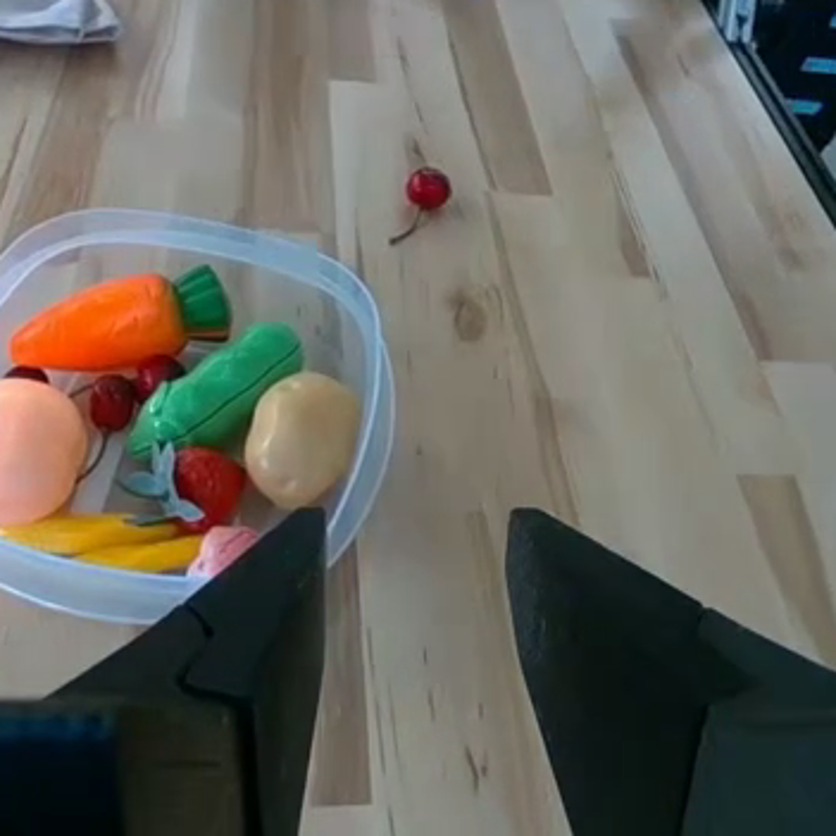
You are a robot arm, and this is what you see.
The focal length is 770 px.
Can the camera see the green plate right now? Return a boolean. false
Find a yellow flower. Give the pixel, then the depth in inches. No yellow flower in view, so I can't say.
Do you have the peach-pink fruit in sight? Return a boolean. true
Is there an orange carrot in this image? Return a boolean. true
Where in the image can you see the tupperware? <146, 408>
